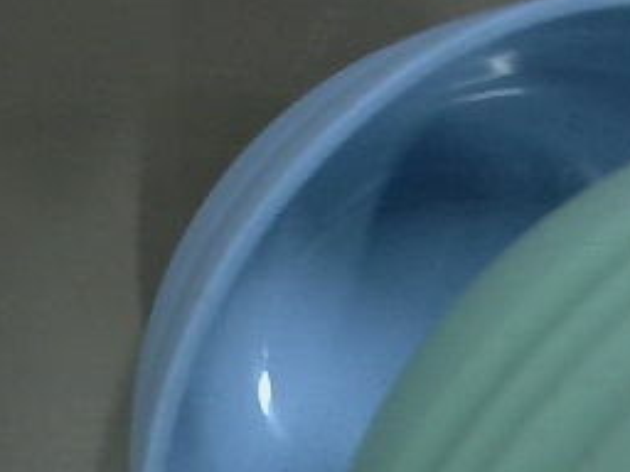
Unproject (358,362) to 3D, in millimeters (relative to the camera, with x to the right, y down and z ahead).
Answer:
(9, 26, 234)

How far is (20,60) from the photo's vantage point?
0.659ft

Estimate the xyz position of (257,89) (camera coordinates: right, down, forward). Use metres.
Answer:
(-0.011, -0.028, 0.219)

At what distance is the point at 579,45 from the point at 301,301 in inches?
2.77

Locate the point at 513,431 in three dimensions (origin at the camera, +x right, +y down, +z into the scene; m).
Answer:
(0.018, 0.018, 0.107)

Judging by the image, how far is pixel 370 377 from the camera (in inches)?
9.28

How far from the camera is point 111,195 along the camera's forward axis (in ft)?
0.699

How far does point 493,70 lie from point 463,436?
11.9 centimetres

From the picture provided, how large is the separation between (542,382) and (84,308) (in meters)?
0.127

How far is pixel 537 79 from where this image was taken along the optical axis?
0.220 m

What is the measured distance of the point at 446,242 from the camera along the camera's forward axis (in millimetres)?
233

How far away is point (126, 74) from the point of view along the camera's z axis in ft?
0.683

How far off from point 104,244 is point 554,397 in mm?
126

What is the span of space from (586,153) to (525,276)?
0.379 ft

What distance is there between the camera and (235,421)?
0.731ft

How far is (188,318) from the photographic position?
182 millimetres

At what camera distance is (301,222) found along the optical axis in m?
0.219
